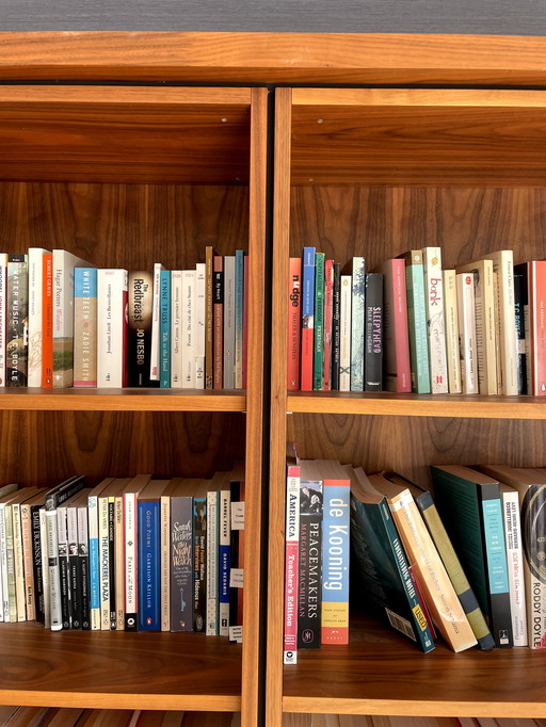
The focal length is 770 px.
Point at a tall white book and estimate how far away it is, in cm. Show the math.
Location: (435, 319)
Endpoints: (431, 246), (439, 392)
Span in the image = sqrt((439 - 431)**2 + (392 - 246)**2) = 146 px
True span ~ 20.9 cm
Distance from the camera = focal length * true span / span in the image = 770 * 20.9 / 146 = 110.2 cm
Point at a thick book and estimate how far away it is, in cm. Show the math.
Location: (334, 551)
Endpoints: (334, 462), (336, 643)
Span in the image = sqrt((336 - 334)**2 + (643 - 462)**2) = 181 px
True span ~ 24.7 cm
Distance from the camera = focal length * true span / span in the image = 770 * 24.7 / 181 = 105.1 cm
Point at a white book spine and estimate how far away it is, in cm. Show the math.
Location: (514, 564)
Endpoints: (508, 487), (520, 645)
Span in the image = sqrt((520 - 508)**2 + (645 - 487)**2) = 158 px
True span ~ 22.0 cm
Distance from the camera = focal length * true span / span in the image = 770 * 22.0 / 158 = 107.2 cm
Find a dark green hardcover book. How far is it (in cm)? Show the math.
Location: (383, 565)
Endpoints: (349, 467), (423, 650)
Span in the image = sqrt((423 - 349)**2 + (650 - 467)**2) = 197 px
True span ~ 27.2 cm
Distance from the camera = focal length * true span / span in the image = 770 * 27.2 / 197 = 106.3 cm
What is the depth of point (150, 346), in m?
1.138
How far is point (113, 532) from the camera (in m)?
1.097
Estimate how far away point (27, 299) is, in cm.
111.2
